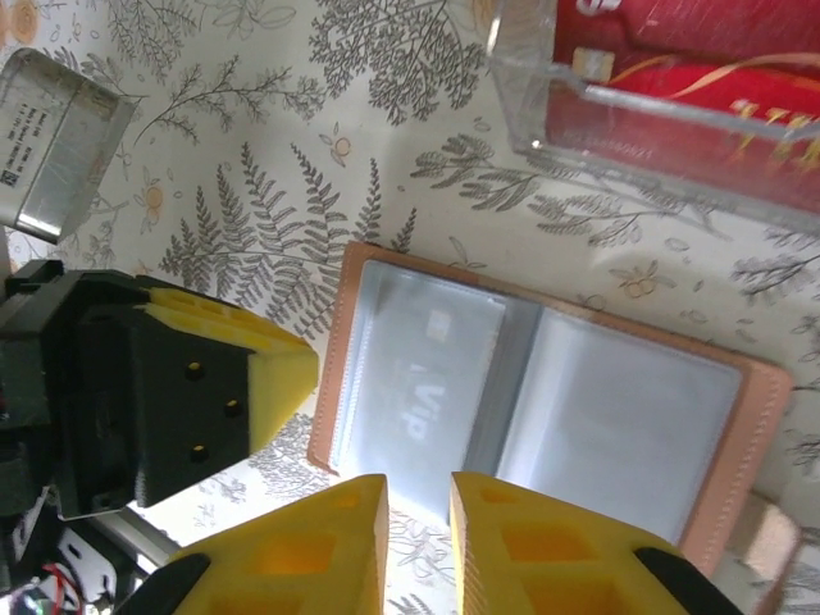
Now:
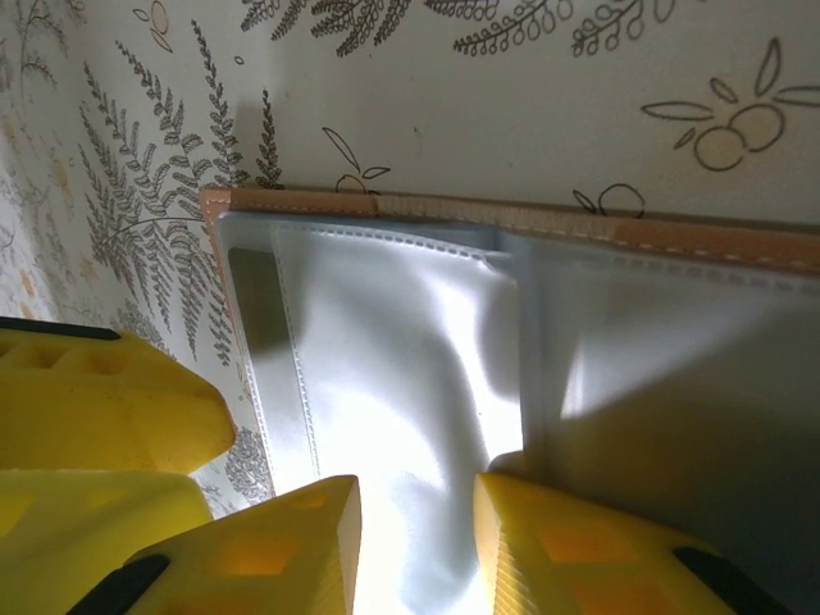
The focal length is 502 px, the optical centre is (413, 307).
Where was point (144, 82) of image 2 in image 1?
[306, 172]
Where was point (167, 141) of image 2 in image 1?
[310, 210]
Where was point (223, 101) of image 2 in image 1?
[377, 204]
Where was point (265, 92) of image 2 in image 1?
[414, 209]
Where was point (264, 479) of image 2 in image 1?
[294, 453]
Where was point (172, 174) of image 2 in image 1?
[304, 230]
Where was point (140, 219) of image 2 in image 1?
[247, 250]
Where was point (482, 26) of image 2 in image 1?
[552, 222]
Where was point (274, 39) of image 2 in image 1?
[432, 187]
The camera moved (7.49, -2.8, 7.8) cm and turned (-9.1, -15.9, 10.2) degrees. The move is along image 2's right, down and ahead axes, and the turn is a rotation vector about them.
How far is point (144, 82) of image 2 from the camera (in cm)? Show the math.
Same point in image 1: (306, 172)
Lens distortion: small
Without the rotation = (306, 172) rotated by (9.1, 15.9, -10.2) degrees = (415, 97)
Parallax in x = 415 - 144 = 271 px
Pixels from centre = 415 - 413 = 2 px
Depth = (focal length × move right - pixels from centre × move ahead) / parallax = (502 × 7.49 - 2 × 7.8) / 271 = (3759.98 - 15.6) / 271 = 3744.38 / 271 = 13.8 cm
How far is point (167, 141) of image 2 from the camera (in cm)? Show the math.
Same point in image 1: (310, 210)
Lens distortion: small
Without the rotation = (310, 210) rotated by (9.1, 15.9, -10.2) degrees = (426, 135)
Parallax in x = 426 - 167 = 259 px
Pixels from centre = 426 - 413 = 13 px
Depth = (focal length × move right - pixels from centre × move ahead) / parallax = (502 × 7.49 - 13 × 7.8) / 259 = (3759.98 - 101.4) / 259 = 3658.58 / 259 = 14.1 cm
